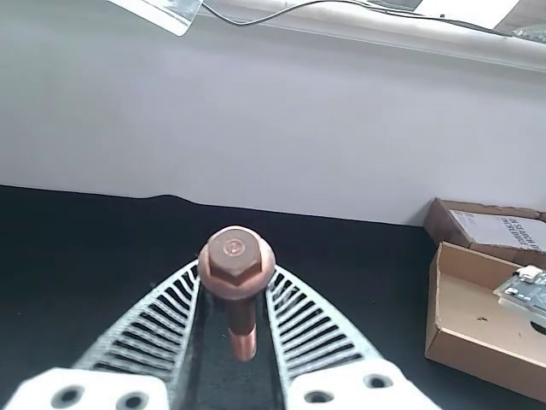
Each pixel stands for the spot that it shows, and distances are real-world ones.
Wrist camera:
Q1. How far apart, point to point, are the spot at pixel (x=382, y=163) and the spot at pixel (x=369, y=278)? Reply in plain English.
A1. The spot at pixel (x=382, y=163) and the spot at pixel (x=369, y=278) are 19 cm apart.

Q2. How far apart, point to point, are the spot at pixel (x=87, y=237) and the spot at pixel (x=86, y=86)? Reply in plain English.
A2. The spot at pixel (x=87, y=237) and the spot at pixel (x=86, y=86) are 21 cm apart.

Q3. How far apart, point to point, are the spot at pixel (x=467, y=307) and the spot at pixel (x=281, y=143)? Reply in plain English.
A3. The spot at pixel (x=467, y=307) and the spot at pixel (x=281, y=143) are 34 cm apart.

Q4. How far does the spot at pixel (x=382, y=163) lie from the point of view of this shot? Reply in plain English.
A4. From the lens, the spot at pixel (x=382, y=163) is about 63 cm away.

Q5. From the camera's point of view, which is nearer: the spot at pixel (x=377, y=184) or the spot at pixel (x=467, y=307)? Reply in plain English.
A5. Of the spot at pixel (x=467, y=307) and the spot at pixel (x=377, y=184), the one nearer the lens is the spot at pixel (x=467, y=307).

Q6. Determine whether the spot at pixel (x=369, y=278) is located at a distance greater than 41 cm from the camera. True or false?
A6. true

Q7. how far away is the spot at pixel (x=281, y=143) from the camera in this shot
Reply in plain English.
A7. The spot at pixel (x=281, y=143) appears at a camera distance of 60 cm.

